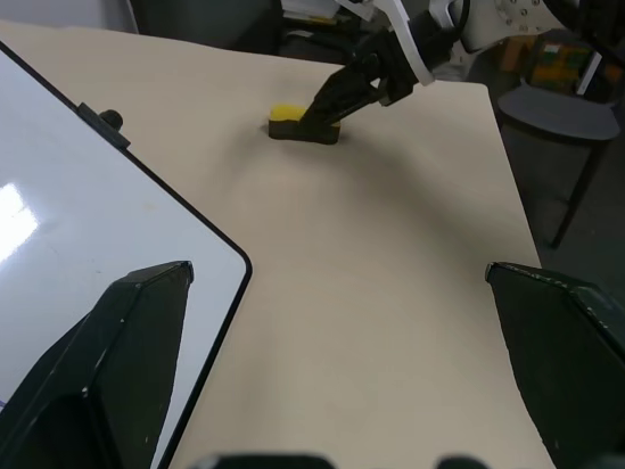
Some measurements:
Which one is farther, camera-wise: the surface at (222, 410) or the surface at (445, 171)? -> the surface at (445, 171)
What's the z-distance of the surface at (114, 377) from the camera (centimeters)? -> 6.3 cm
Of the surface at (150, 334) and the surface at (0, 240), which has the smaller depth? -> the surface at (150, 334)
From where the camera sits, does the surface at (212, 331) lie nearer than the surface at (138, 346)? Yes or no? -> no
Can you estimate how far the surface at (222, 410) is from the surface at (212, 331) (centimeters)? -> 4.3 cm
